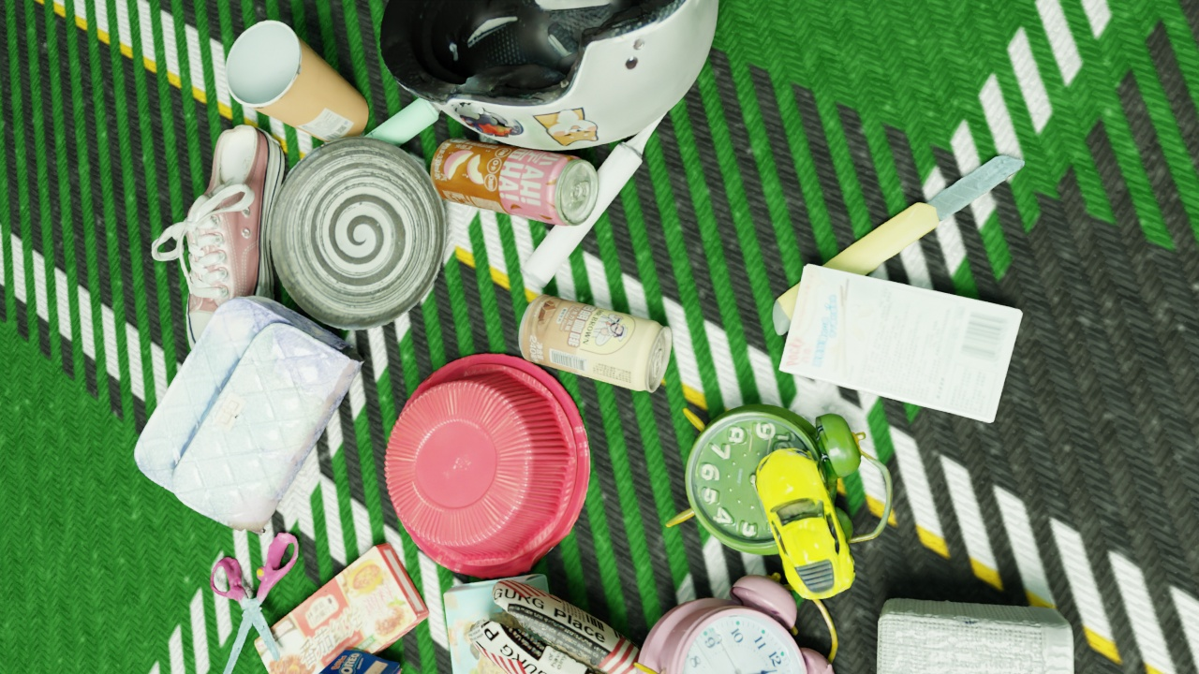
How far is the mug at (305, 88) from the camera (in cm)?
79.3
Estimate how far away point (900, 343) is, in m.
0.629
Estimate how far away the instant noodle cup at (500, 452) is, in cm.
72.1
